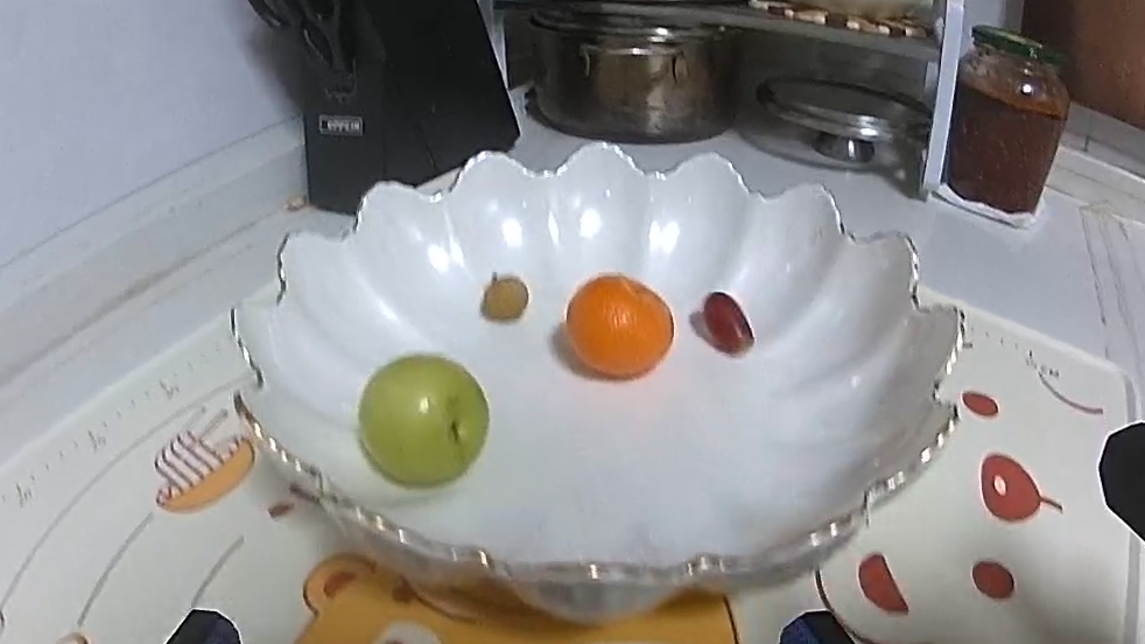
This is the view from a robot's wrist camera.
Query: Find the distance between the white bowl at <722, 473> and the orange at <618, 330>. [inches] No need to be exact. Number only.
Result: 3
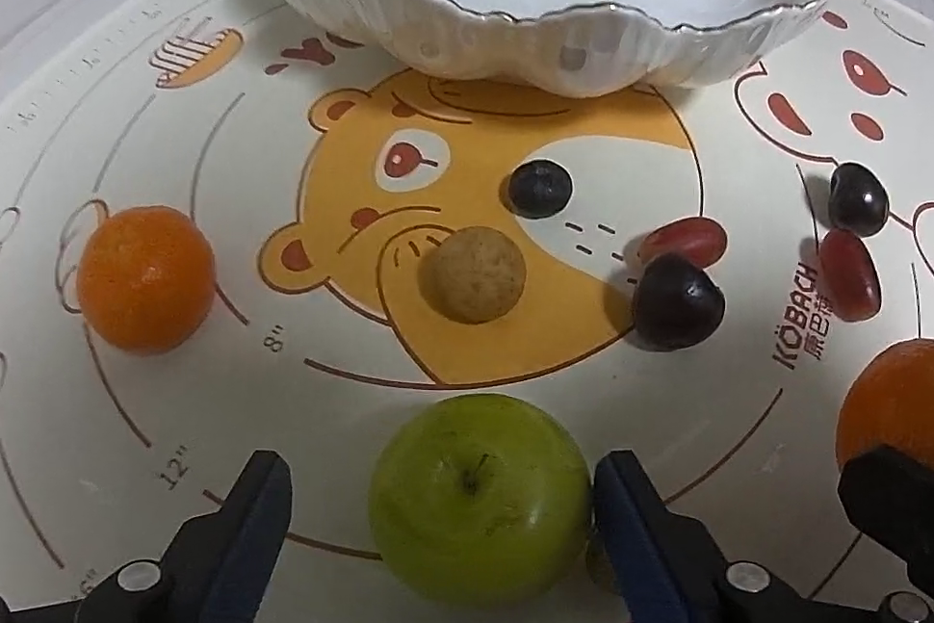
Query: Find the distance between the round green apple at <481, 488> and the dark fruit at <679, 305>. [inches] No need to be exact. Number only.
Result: 3
